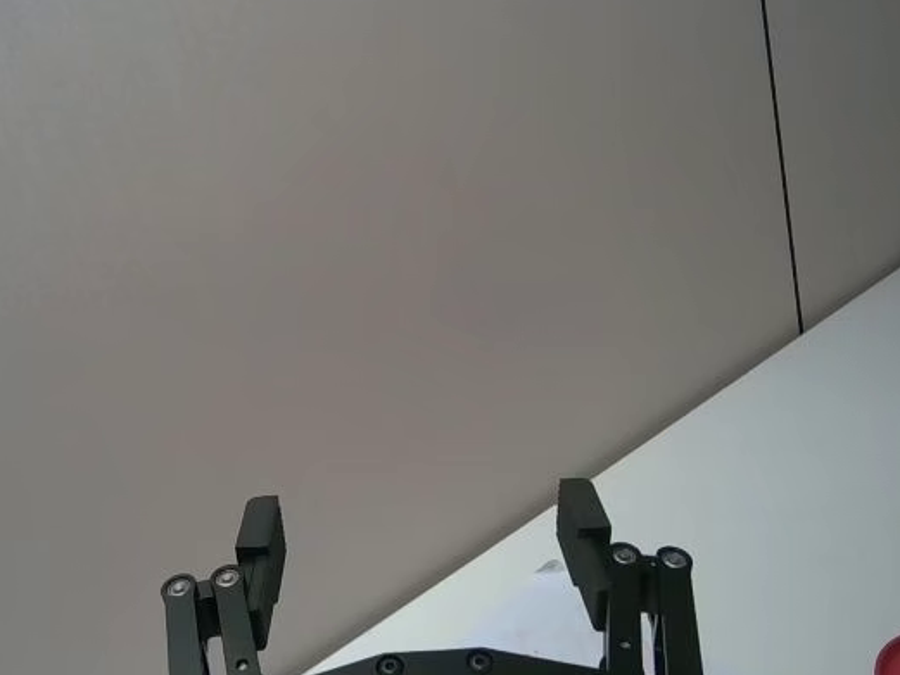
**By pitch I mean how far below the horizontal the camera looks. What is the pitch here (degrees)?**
27

